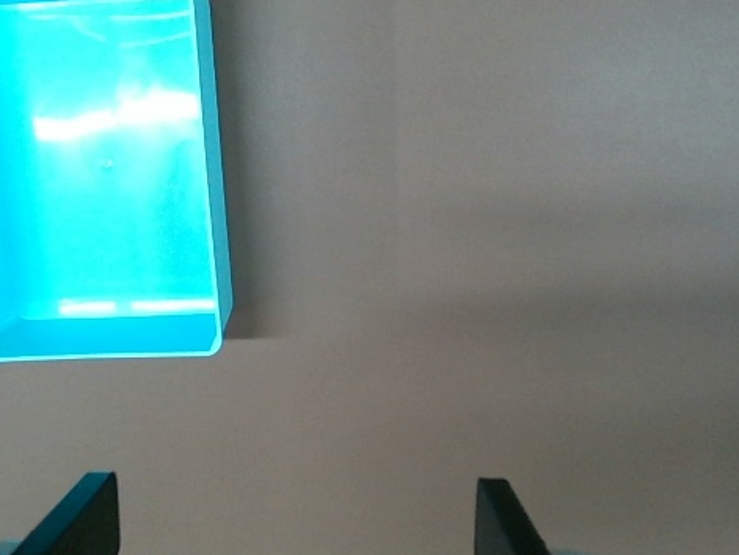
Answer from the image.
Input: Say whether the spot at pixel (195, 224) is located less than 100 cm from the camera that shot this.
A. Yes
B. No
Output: A. Yes
